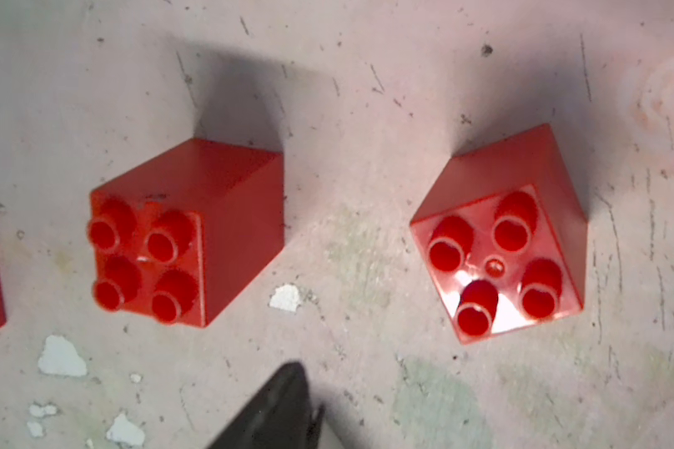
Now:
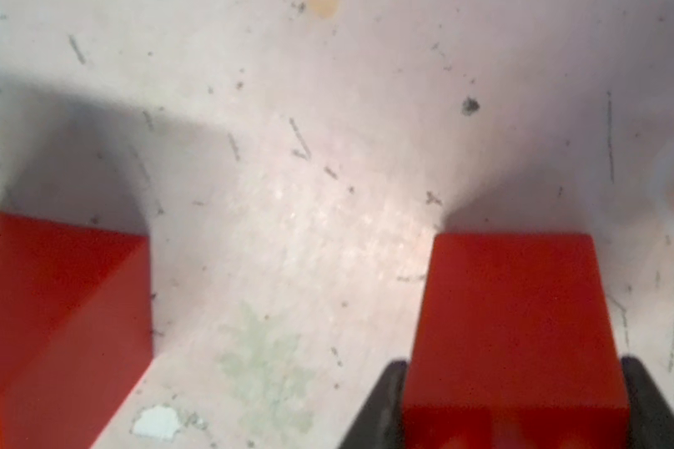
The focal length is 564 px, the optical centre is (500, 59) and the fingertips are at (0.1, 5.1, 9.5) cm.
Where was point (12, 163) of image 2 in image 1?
[204, 104]
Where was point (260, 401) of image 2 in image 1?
[354, 281]
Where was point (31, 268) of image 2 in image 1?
[215, 161]
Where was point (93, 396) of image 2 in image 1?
[248, 252]
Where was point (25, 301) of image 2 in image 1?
[213, 176]
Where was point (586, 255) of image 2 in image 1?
[548, 133]
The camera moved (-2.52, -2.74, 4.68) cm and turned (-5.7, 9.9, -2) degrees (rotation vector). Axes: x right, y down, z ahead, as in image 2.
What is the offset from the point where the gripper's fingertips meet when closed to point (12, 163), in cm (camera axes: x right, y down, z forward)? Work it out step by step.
In image 1: (204, 104)
Lens distortion: small
Without the rotation = (204, 104) rotated by (5.7, -9.9, 2) degrees = (66, 36)
Disparity in y = 36 − 163 = -127 px
Pixels from centre = 36 − 59 = -23 px
Depth = (focal length × move down − pixels from centre × move ahead) / disparity = (564 × (-2.74) − (-23) × 4.68) / (-127) = (-1545.36 − (-107.64)) / (-127) = -1437.72 / (-127) = 11.3 cm
Right of the camera = (x − centre x) × depth / focal length = (12 − 500) × 11.3 / 564 = -9.8 cm
Down from the camera = (y − centre y) × depth / focal length = (163 − 59) × 11.3 / 564 = 2.1 cm
Offset = (right, down, depth) − fingertips = (-9.8, 2.1, 11.3) − (0.1, 5.1, 9.5) = (-9.9, -3.0, 1.8) cm
Between the fingers? no
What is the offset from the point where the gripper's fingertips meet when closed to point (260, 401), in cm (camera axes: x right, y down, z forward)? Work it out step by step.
In image 1: (354, 281)
Lens distortion: small
Without the rotation = (354, 281) rotated by (5.7, -9.9, 2) degrees = (244, 223)
Disparity in y = 223 − 401 = -178 px
Pixels from centre = 223 − 59 = 164 px
Depth = (focal length × move down − pixels from centre × move ahead) / disparity = (564 × (-2.74) − 164 × 4.68) / (-178) = (-1545.36 − 767.52) / (-178) = -2312.88 / (-178) = 13.0 cm
Right of the camera ≈ -5.5 cm
Down from the camera ≈ 7.4 cm
Offset = (right, down, depth) − fingertips = (-5.5, 7.4, 13.0) − (0.1, 5.1, 9.5) = (-5.6, 2.3, 3.5) cm
Between the fingers? no
